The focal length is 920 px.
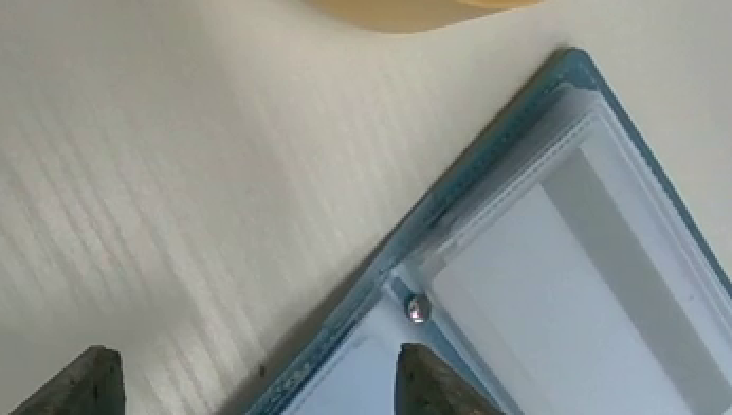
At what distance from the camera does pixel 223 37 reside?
191mm

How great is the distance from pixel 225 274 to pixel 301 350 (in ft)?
0.078

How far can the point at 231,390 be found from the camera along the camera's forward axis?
0.191 metres

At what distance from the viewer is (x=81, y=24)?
6.86 inches

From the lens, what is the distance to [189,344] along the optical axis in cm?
18.6

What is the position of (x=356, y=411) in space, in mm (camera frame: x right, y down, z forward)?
(-3, 44, 197)

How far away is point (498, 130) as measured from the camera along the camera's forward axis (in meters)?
0.225

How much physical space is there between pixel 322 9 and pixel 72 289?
0.079 metres

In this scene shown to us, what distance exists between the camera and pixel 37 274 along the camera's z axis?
0.169 meters

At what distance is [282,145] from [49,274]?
0.057 meters

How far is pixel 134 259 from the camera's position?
18.0 centimetres

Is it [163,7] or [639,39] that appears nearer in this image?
[163,7]

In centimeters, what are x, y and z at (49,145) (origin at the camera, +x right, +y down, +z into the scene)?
(-6.1, -1.2, 17.1)

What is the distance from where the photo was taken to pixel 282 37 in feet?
0.650

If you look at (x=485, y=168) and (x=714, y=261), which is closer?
(x=485, y=168)

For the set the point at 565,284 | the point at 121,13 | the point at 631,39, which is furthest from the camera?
the point at 631,39

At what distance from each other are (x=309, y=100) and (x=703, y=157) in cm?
12.6

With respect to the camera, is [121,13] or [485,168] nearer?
[121,13]

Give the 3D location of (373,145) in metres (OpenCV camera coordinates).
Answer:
(0.001, -0.014, 0.210)

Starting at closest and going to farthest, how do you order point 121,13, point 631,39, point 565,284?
point 121,13 < point 565,284 < point 631,39

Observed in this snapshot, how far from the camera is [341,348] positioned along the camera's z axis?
0.643 ft

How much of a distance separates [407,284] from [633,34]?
0.100 metres

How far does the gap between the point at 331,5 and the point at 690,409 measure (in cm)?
13.6
